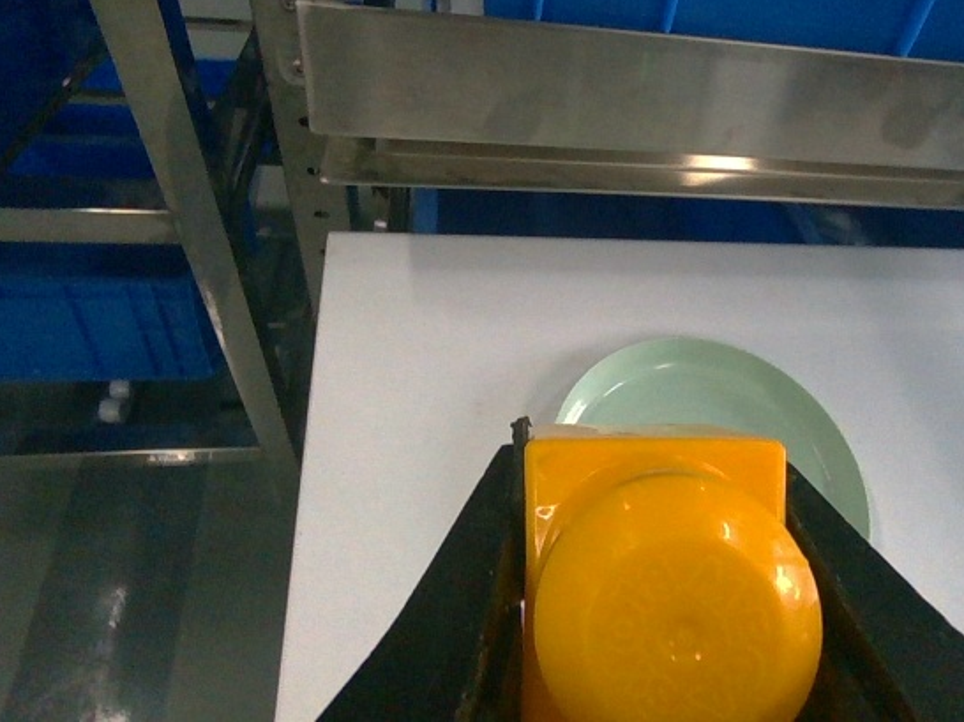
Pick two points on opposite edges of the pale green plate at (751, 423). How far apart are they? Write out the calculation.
Actual size: about 16.5 cm
Edges: (596, 365), (855, 463)
Size in pixels = sqrt((855 - 596)^2 + (463 - 365)^2) = 277 px
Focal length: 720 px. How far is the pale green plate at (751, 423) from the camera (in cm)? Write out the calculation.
Depth = focal length * actual size / size in pixels = 720 * 16.5 / 277 = 42.9 cm
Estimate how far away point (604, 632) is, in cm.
6.7
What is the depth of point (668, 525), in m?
0.069
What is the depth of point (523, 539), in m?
0.074
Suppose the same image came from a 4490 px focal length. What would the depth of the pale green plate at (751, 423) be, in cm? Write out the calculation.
Depth = focal length * actual size / size in pixels = 4490 * 16.5 / 277 = 267.5 cm
